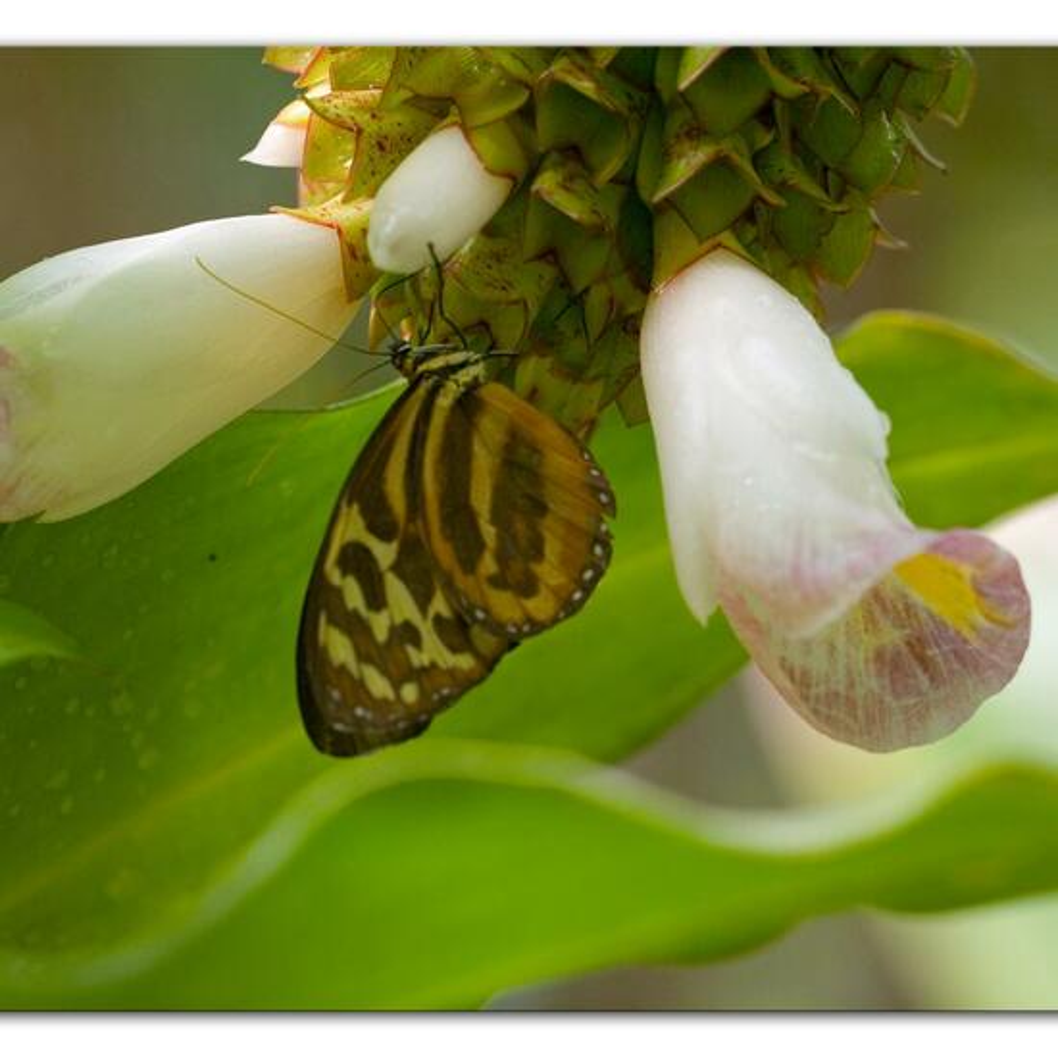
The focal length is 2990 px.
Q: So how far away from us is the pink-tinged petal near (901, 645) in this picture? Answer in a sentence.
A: It's roughly 287 mm from the lens.
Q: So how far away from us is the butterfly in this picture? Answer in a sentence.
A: It's roughly 338 mm from the lens.
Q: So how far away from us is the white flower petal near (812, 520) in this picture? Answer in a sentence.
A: It's roughly 279 mm from the lens.
